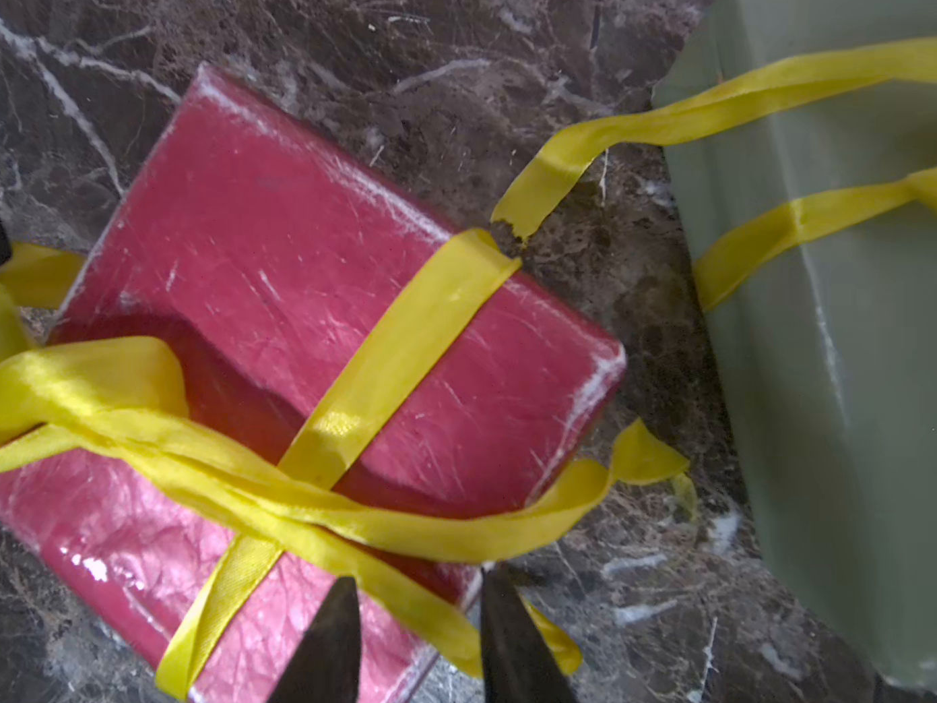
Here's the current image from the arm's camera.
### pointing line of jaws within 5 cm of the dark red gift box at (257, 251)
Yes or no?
no

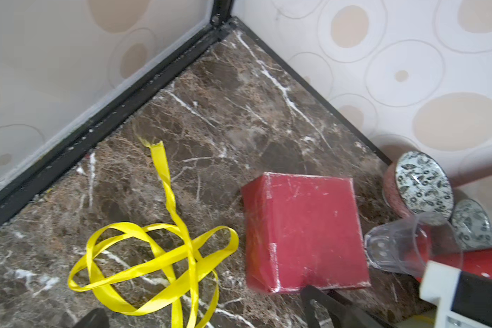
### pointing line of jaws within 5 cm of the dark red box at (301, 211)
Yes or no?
no

